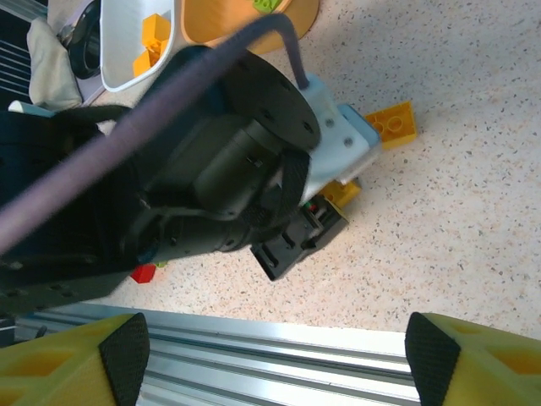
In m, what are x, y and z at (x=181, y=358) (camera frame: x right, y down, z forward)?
(-0.120, 0.201, 0.435)

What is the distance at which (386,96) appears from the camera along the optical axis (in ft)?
1.028

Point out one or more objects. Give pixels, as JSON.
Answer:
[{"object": "single red lego", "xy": [144, 272]}]

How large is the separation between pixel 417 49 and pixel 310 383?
0.338 m

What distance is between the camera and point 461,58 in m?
0.280

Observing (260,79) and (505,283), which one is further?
(505,283)

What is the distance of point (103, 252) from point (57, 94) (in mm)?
679

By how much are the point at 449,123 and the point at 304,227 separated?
161 mm

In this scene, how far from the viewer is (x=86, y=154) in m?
0.083

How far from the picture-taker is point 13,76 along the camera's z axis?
30.25 inches

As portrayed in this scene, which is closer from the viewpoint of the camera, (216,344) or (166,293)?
(216,344)

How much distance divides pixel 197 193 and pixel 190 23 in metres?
0.336

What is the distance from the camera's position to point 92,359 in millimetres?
66

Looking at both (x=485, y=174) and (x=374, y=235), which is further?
(x=374, y=235)

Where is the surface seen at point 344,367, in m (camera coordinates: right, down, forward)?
(0.070, 0.155, 0.317)

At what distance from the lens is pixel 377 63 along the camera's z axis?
0.321m

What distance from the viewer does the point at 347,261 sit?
320mm

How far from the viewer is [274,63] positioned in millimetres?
389
